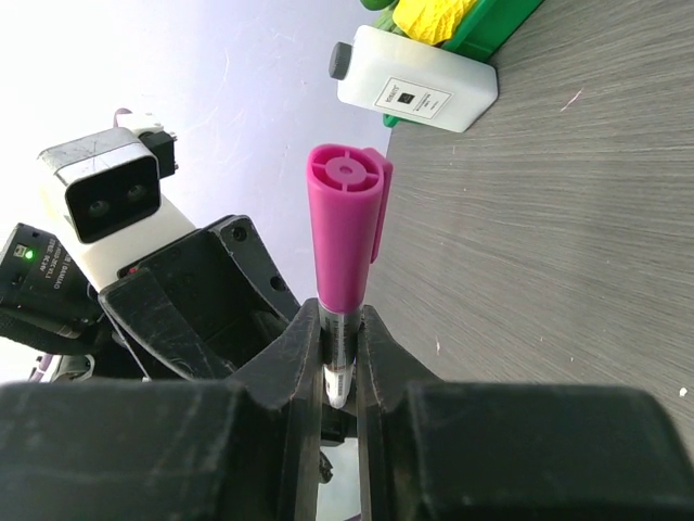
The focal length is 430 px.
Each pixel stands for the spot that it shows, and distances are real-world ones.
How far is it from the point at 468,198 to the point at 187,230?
1.152 ft

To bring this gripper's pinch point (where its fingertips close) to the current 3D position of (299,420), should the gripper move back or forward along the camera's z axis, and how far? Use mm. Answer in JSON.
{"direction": "back", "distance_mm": 87}

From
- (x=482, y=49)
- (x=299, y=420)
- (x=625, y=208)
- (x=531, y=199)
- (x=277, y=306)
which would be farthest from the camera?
(x=482, y=49)

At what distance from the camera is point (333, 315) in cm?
11.1

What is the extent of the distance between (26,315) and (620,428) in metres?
0.280

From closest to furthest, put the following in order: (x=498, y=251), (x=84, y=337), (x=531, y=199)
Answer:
(x=84, y=337) < (x=531, y=199) < (x=498, y=251)

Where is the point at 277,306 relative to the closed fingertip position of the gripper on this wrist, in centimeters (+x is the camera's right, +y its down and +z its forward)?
(-3.2, 0.5, 5.9)

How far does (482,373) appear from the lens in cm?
42.0

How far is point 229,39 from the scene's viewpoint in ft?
2.308

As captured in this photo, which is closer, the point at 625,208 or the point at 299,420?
the point at 299,420

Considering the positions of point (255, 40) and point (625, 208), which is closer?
point (625, 208)

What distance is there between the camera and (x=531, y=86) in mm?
407

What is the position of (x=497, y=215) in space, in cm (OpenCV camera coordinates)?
(15.2, -4.6, 43.3)

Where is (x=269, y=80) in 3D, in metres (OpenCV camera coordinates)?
(-0.137, -0.311, 0.734)

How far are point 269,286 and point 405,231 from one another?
1.480ft

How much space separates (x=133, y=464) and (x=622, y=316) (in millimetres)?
326

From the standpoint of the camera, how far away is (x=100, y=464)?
0.100ft

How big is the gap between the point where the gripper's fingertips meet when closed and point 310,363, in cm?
5.8

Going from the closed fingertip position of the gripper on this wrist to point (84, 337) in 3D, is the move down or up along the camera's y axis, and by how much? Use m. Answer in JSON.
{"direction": "down", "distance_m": 0.032}

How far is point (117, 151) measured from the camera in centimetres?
18.3

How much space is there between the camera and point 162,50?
2.244 feet

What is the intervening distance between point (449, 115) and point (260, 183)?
0.404 m

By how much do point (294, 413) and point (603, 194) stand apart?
0.331 metres

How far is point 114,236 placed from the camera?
0.202 metres

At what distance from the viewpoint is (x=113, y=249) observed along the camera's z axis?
0.662ft

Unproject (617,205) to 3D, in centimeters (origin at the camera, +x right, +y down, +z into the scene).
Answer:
(19.2, -3.9, 30.1)

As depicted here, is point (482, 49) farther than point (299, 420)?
Yes
